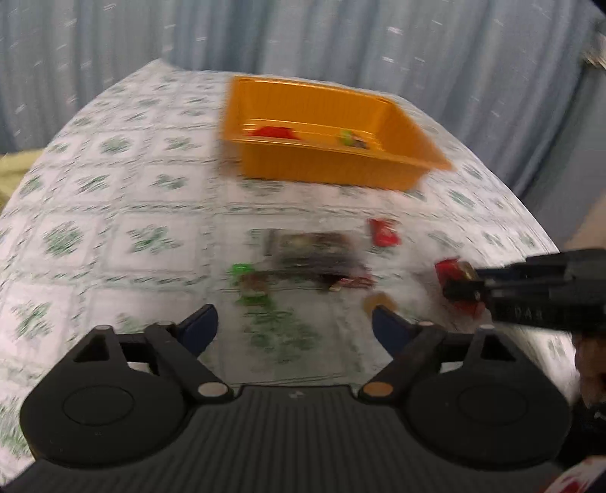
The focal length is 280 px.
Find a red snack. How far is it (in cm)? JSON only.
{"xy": [383, 231], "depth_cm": 26.8}
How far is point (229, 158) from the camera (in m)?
0.330
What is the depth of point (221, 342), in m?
0.175
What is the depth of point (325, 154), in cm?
27.8
